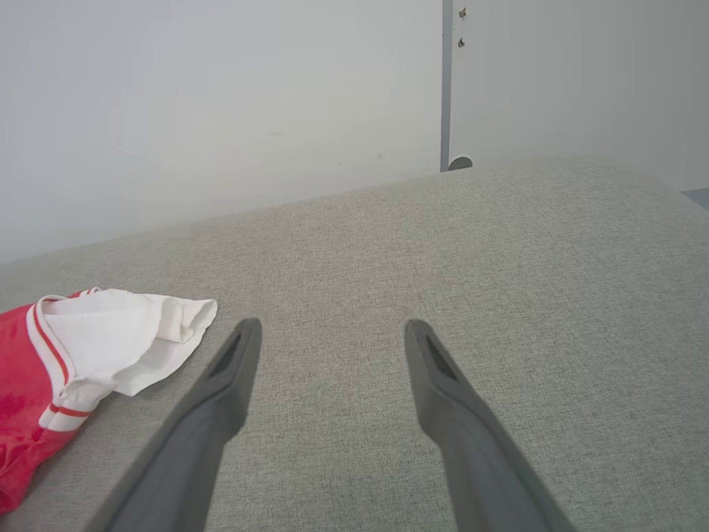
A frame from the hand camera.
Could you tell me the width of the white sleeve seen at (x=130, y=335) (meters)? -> 0.103m
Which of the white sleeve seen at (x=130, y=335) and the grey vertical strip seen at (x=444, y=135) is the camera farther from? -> The grey vertical strip
